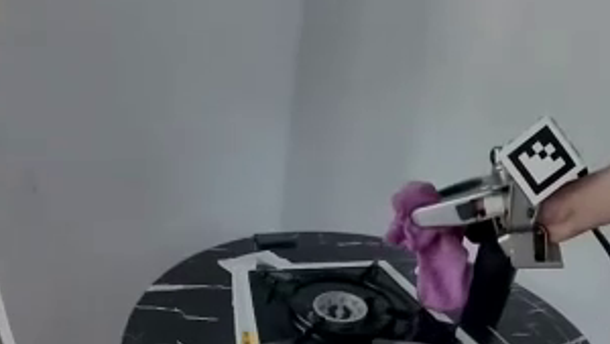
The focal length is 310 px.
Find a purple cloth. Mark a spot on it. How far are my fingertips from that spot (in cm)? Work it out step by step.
Where the fingertips would meet: at (361, 335), depth ≈ 11.0 cm
Purple cloth: at (442, 253), depth ≈ 35.9 cm
Forward = object depth − fingertip depth = 35.9 − 11.0 = 24.9 cm
Right of the fingertips ≈ 11.5 cm
Down from the fingertips ≈ 1.8 cm
Straight-line distance = √(forward² + right² + down²) = √(24.9² + 11.5² + 1.8²) = 27.5 cm
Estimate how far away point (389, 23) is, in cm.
102.3
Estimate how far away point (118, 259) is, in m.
0.656
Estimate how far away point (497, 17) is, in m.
0.878
